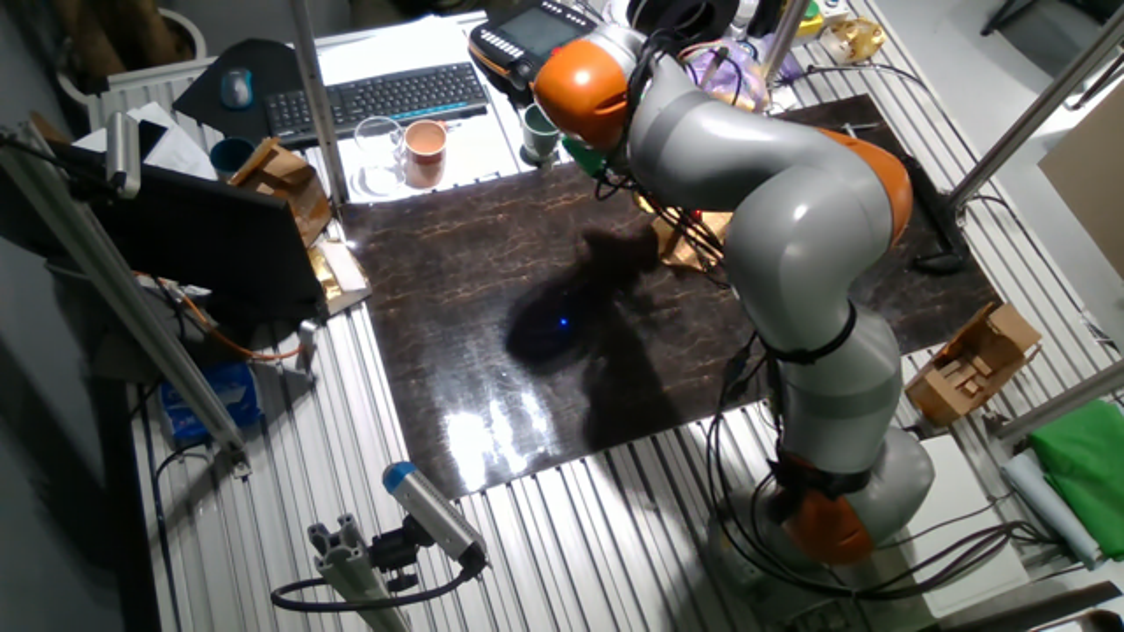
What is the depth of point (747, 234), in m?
0.795
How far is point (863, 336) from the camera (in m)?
0.847
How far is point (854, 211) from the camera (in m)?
0.781
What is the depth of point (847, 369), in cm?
85.6
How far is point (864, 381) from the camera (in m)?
0.867
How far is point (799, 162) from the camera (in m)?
0.832
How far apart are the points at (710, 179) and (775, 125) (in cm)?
9.2
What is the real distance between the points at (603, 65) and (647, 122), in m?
0.137
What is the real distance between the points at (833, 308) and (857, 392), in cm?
12.0
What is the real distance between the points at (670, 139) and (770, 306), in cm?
23.5
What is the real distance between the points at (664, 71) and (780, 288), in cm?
34.8
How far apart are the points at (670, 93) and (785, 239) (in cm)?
26.8
